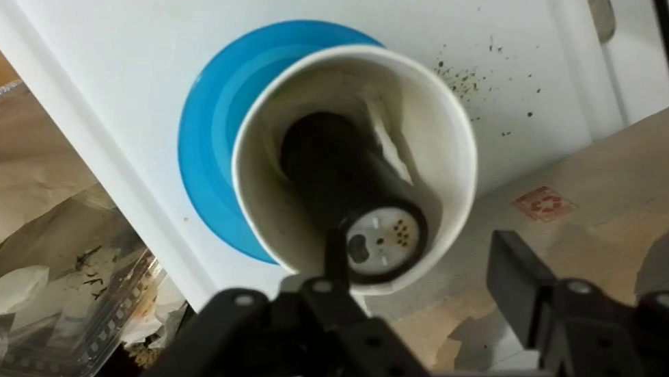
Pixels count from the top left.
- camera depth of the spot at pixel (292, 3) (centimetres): 26.3
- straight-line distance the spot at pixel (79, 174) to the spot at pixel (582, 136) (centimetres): 39.4
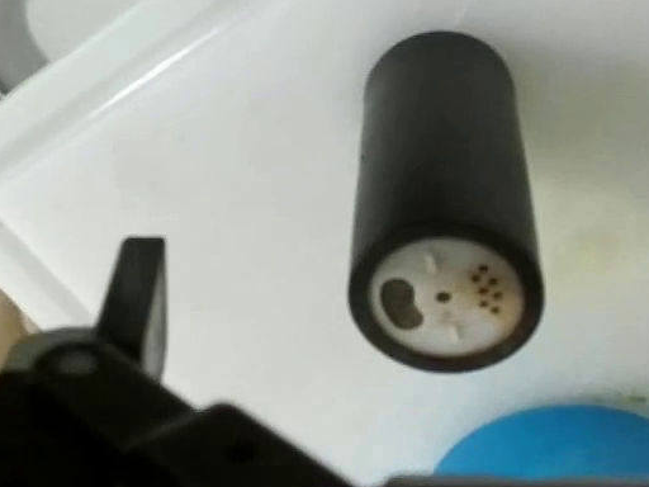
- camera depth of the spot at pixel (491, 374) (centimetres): 31.8
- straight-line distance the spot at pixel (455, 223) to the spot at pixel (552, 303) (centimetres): 13.0
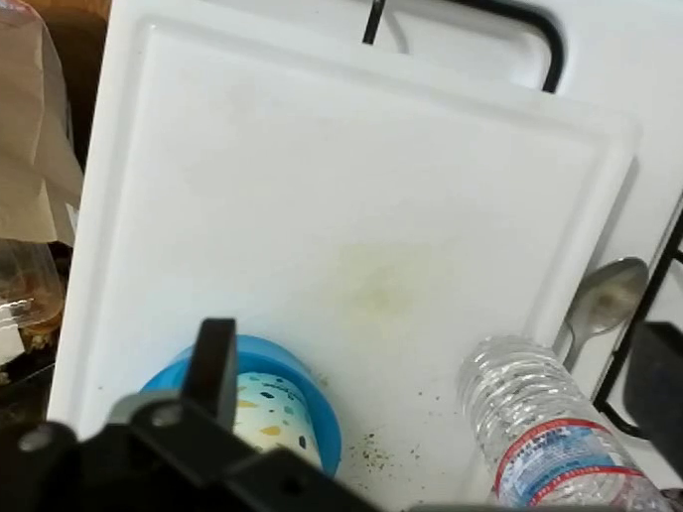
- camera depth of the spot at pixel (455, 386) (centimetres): 45.0
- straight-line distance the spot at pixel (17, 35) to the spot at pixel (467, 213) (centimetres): 58.0
